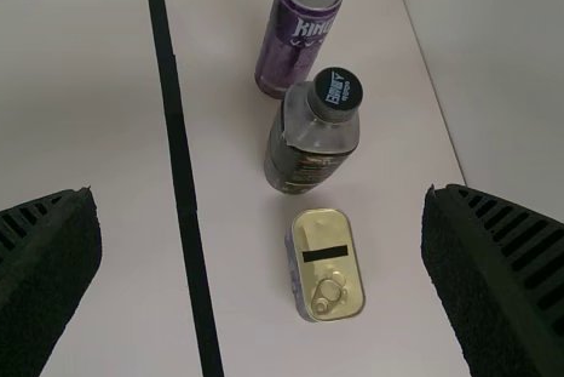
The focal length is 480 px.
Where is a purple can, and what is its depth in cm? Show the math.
Pixel: (297, 32)
Endpoints: (268, 22), (324, 37)
Apparent span = √((324 - 268)² + (37 - 22)²) = 58 px
Actual span ≈ 5.3 cm
Depth = focal length × actual span / apparent span = 480 × 5.3 / 58 = 43.9 cm
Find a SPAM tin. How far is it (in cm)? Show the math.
Pixel: (324, 263)
Endpoints: (311, 210), (334, 321)
Apparent span = √((334 - 311)² + (321 - 210)²) = 113 px
Actual span ≈ 9.9 cm
Depth = focal length × actual span / apparent span = 480 × 9.9 / 113 = 42.1 cm
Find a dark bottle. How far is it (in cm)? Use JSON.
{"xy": [311, 147], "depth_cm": 38.4}
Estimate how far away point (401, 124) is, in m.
0.555
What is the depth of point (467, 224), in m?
0.091
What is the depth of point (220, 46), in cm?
54.0
